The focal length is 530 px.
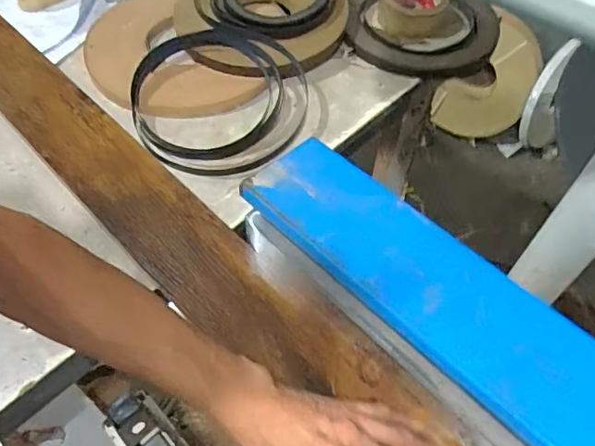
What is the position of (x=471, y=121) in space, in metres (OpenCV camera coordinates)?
(0.615, -0.361, 1.908)

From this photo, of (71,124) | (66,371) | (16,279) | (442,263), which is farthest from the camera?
(71,124)

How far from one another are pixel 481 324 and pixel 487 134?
1.634 m

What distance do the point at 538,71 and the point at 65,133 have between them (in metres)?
1.620

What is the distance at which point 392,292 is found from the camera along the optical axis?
0.426 metres

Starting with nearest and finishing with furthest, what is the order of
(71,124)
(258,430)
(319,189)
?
(258,430) → (319,189) → (71,124)

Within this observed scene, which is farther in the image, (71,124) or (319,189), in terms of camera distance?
(71,124)

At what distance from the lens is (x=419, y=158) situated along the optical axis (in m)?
1.965

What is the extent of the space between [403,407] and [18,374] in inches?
14.37

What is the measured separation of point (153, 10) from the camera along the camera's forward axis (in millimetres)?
819

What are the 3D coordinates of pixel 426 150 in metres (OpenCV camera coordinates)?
(0.476, -0.266, 1.979)

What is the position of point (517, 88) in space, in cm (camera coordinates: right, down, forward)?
(73.9, -45.1, 181.6)

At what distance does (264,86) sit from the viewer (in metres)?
0.736

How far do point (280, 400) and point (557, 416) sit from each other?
0.200 metres

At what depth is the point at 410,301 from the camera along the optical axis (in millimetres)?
421

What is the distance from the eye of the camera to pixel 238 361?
42.4 cm

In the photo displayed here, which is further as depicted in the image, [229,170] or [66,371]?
[229,170]

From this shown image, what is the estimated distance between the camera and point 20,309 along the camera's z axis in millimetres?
375

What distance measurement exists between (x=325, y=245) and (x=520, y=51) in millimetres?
1622

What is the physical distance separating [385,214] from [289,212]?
8.6cm

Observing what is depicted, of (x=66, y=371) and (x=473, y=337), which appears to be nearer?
(x=473, y=337)

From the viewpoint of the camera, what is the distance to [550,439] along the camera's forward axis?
378 mm

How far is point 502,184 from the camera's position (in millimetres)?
1918
